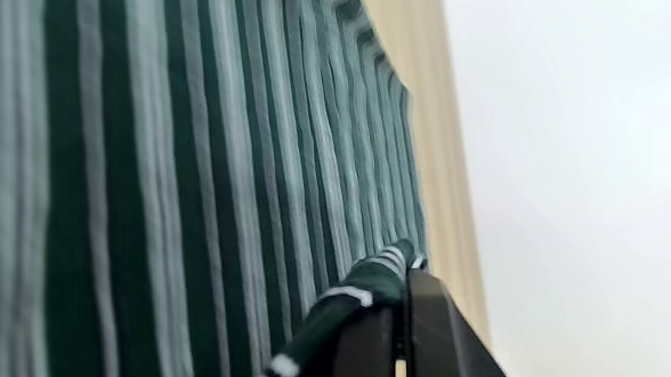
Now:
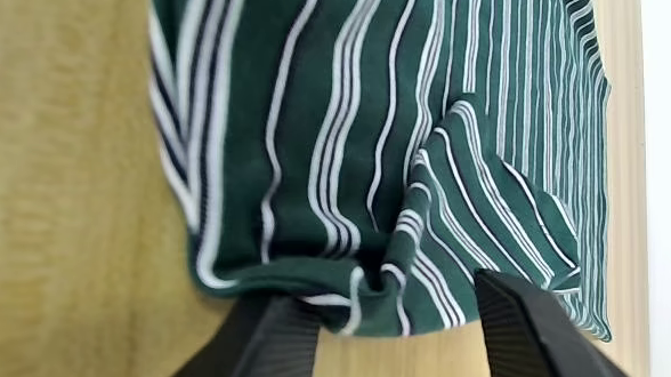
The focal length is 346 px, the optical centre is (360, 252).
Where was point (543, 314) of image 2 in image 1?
on the gripper
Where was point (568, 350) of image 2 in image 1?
on the gripper
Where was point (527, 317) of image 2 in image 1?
on the gripper
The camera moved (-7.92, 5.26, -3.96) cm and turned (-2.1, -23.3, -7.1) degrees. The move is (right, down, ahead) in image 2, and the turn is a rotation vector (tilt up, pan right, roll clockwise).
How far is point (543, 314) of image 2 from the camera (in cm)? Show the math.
In image 1: it moves with the camera, so can't triangulate
Estimated depth ≈ 7.0 cm
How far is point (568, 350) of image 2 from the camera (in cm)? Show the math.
In image 1: it moves with the camera, so can't triangulate
Estimated depth ≈ 6.4 cm
